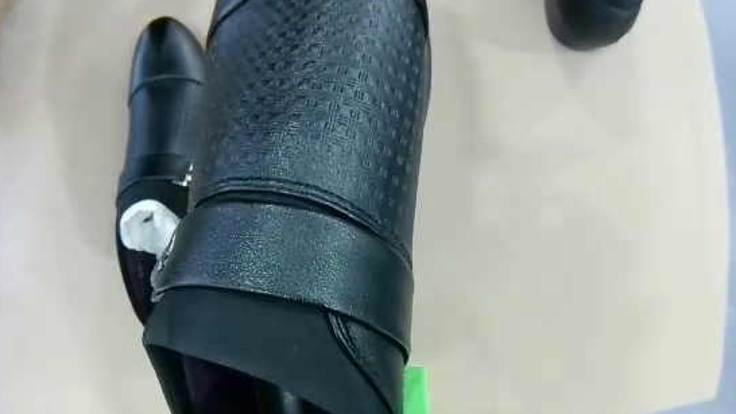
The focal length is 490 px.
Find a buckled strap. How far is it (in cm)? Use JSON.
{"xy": [332, 264], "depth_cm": 10.7}
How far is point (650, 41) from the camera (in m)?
0.369
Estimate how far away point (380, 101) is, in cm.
12.4
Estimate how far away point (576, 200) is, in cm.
39.0
